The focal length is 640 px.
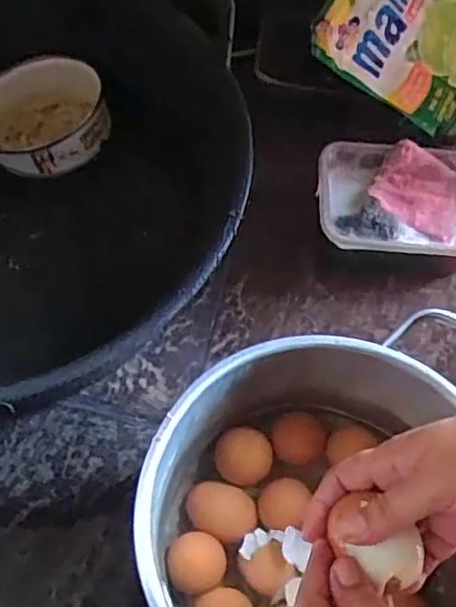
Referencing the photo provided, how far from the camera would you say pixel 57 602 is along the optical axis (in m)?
0.466

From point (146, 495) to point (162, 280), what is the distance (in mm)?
310

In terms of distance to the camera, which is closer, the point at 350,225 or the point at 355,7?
the point at 350,225

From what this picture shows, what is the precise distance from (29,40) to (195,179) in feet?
0.696

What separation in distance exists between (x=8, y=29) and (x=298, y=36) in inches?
12.02

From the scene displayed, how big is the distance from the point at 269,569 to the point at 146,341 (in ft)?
0.774

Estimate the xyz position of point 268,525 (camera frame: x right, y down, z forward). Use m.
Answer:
(0.030, 0.163, 0.458)

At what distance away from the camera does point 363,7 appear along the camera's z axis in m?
0.668

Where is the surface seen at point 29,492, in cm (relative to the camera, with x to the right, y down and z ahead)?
(-15.9, 15.2, 51.1)

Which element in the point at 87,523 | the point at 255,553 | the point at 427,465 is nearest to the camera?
the point at 427,465

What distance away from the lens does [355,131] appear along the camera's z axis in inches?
27.34

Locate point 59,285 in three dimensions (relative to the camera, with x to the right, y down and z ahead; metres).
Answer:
(-0.162, -0.016, 0.629)

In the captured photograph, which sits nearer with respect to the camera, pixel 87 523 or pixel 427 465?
pixel 427 465

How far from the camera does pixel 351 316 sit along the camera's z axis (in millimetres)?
610

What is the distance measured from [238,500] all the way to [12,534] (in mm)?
179

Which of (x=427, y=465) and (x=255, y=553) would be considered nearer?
(x=427, y=465)

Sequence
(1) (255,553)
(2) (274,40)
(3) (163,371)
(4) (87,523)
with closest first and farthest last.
(1) (255,553) < (4) (87,523) < (3) (163,371) < (2) (274,40)

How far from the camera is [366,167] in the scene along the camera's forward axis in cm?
64.4

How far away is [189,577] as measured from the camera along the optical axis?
440 mm

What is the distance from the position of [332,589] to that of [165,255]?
0.416 meters

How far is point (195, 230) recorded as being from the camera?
0.645 metres

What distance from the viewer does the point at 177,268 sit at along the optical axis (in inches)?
25.73

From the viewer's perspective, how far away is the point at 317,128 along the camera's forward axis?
698 mm
